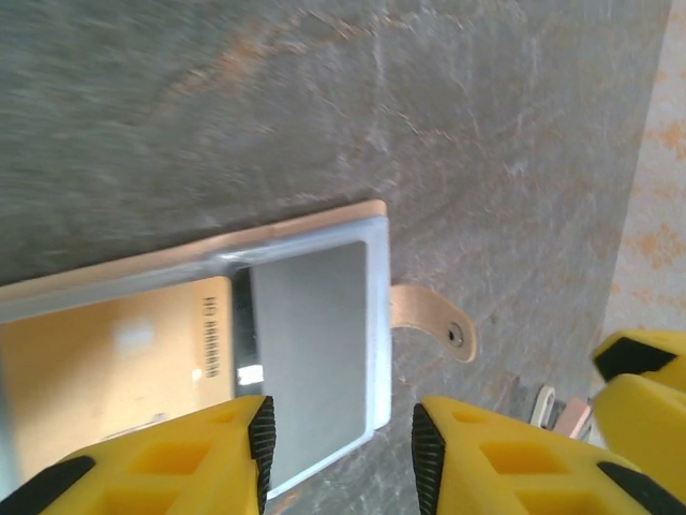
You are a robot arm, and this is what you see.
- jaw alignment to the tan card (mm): left: 60 and up: 4
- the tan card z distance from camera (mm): 100
